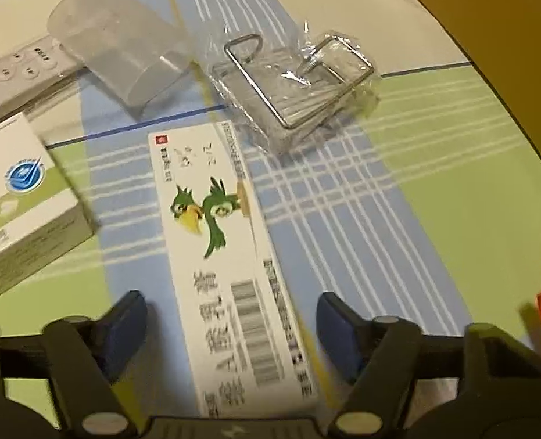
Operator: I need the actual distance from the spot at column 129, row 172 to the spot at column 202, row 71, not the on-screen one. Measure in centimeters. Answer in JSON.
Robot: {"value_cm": 8.0}
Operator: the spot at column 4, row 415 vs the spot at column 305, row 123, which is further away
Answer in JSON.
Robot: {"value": "spot at column 305, row 123"}
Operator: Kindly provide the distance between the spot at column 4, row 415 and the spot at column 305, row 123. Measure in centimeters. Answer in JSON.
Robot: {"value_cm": 17.9}
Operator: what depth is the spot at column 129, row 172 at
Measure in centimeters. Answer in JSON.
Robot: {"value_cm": 20.0}
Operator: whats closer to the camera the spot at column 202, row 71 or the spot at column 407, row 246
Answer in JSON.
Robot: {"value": "spot at column 407, row 246"}
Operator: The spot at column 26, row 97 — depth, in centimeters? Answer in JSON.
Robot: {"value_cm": 20.3}
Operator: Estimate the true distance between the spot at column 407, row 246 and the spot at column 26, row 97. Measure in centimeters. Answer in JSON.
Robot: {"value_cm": 21.1}
